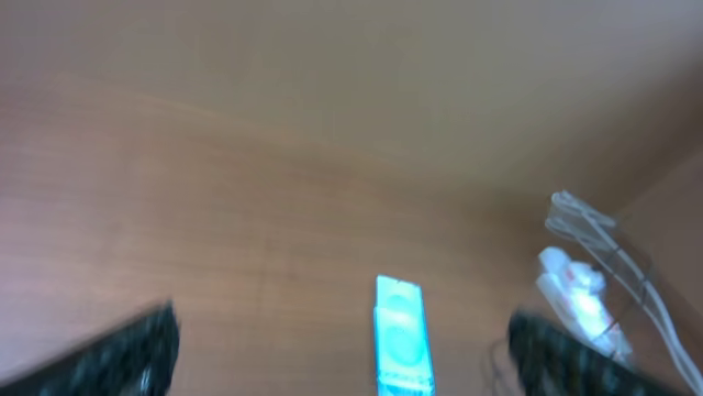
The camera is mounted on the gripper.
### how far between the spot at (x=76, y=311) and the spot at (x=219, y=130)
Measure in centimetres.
Roughly 37.0 centimetres in a straight line.

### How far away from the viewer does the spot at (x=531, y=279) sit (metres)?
It's roughly 0.681 metres from the lens.

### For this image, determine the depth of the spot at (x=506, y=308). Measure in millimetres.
I'd say 583 millimetres.

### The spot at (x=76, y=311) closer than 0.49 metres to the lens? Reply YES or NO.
YES

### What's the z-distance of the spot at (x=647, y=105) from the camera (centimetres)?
It's roughly 74.8 centimetres from the lens.

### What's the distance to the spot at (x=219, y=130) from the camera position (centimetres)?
The camera is 62.5 centimetres from the spot at (x=219, y=130).

